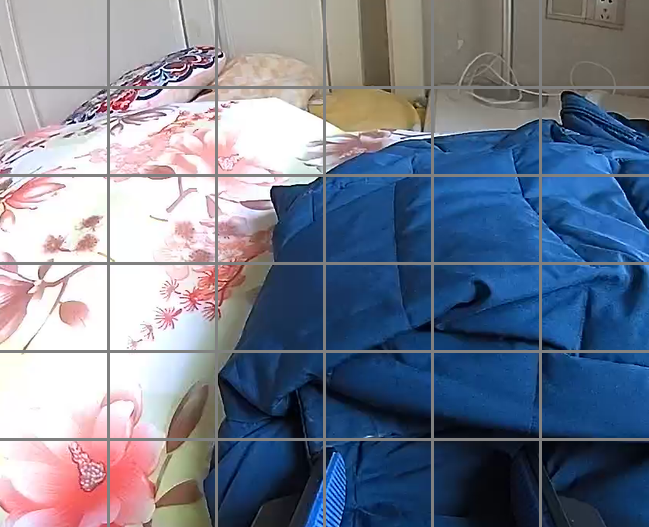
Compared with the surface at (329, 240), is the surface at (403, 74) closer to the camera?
no
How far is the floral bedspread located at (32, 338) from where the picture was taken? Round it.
0.18 meters
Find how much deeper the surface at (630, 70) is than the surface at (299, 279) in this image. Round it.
0.67 meters
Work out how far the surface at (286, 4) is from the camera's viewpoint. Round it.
0.89 meters
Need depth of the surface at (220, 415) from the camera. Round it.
0.17 meters
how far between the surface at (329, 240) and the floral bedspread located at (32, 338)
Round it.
0.14 meters
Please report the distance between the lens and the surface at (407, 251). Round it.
0.14 meters
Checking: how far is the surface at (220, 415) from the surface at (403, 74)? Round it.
0.90 meters
